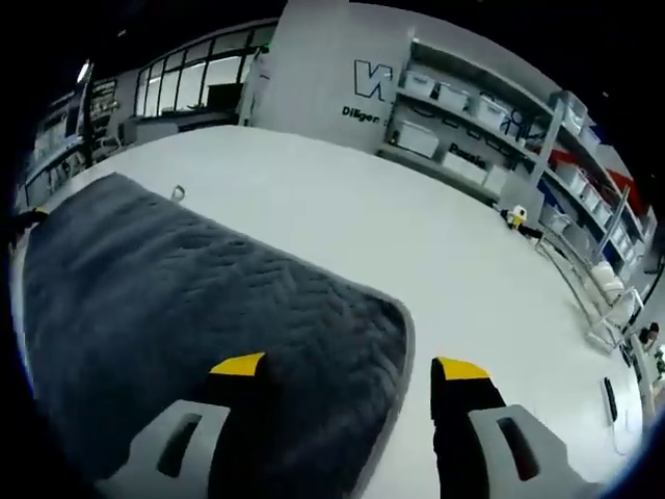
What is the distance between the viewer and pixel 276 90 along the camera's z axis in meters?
2.009

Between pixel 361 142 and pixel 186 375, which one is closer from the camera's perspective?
pixel 186 375

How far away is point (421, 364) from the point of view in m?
0.165

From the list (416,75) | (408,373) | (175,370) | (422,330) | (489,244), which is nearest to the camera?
(175,370)

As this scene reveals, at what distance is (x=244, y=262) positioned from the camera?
192 millimetres

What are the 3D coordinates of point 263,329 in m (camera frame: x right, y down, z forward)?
(-0.059, 0.051, 0.146)

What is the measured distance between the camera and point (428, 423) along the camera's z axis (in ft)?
0.400

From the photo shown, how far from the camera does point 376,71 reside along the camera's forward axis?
5.867ft

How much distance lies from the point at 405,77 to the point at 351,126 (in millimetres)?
884

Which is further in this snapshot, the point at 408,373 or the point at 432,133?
the point at 432,133

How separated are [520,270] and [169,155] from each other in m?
0.929

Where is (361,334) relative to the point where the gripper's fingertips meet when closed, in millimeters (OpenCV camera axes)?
(1, 4, 38)

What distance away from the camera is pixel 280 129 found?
2325mm

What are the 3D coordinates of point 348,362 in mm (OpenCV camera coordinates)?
(2, 73, 143)

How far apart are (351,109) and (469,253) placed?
247.6cm

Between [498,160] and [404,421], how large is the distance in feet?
9.165

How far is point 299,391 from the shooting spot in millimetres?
117

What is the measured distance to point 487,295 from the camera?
269 mm

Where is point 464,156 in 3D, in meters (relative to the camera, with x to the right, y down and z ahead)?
(1.361, -1.168, 2.050)

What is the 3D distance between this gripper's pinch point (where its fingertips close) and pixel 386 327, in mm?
54

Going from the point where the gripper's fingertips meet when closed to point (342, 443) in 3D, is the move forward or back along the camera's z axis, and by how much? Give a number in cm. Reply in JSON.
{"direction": "back", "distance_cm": 3.2}

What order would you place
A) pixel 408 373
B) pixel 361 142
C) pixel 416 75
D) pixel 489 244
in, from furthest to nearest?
1. pixel 361 142
2. pixel 416 75
3. pixel 489 244
4. pixel 408 373

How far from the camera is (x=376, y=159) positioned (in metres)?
0.789

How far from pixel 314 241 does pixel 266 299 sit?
0.112 metres

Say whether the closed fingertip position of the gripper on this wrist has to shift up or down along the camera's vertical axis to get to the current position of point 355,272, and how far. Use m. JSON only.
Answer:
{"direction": "up", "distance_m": 0.040}

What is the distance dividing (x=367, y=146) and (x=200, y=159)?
230.0cm

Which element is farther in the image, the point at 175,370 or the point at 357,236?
the point at 357,236
